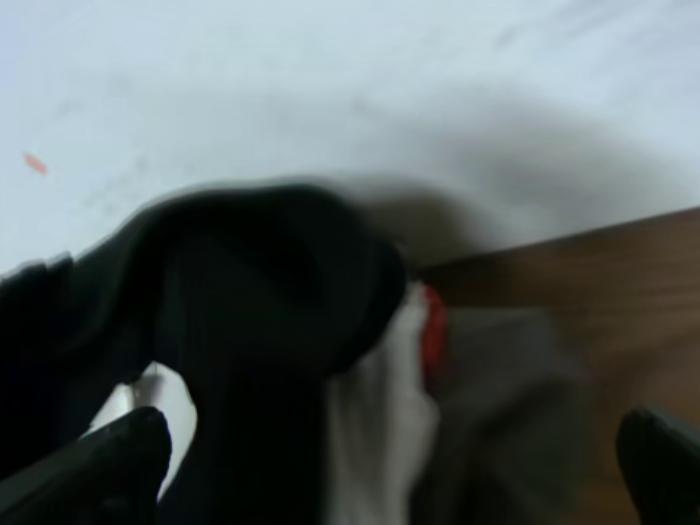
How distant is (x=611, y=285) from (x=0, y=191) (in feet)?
1.18

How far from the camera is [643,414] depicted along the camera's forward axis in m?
0.08

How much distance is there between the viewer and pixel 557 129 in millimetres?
222

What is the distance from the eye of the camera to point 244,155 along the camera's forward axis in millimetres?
255

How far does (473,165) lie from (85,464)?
0.716 feet

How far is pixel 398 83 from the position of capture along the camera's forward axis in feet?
0.69

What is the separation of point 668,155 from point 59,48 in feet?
0.95

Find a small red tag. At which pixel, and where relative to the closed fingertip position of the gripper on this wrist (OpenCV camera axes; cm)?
[433, 328], offset (2.7, -0.6, 10.4)

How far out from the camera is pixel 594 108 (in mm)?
210

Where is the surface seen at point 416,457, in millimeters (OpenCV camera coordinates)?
(22, 64, 155)

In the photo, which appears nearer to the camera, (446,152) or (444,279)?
(446,152)

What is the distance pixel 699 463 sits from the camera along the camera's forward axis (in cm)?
6.6

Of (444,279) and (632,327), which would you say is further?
(444,279)

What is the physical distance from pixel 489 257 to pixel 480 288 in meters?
0.02

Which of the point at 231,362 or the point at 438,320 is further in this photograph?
the point at 438,320

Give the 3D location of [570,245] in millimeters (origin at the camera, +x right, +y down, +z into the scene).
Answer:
(138, -10, 283)

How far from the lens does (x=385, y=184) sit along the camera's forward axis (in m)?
0.27

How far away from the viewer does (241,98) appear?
226mm

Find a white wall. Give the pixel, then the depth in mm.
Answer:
(362, 73), 208 mm
